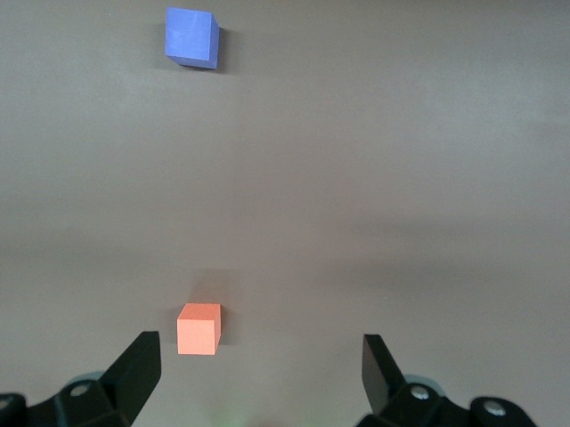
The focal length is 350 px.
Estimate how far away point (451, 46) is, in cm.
52.4
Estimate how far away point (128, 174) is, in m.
0.552
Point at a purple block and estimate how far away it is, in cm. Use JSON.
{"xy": [191, 37], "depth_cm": 45.7}
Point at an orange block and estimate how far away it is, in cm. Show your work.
Location: (198, 328)
Edge pixels: (199, 303), (199, 354)
Apparent span = 354 - 303 = 51 px
Actual span ≈ 8.3 cm
Depth = focal length * actual span / apparent span = 350 * 8.3 / 51 = 57.0 cm
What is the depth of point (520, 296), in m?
0.618
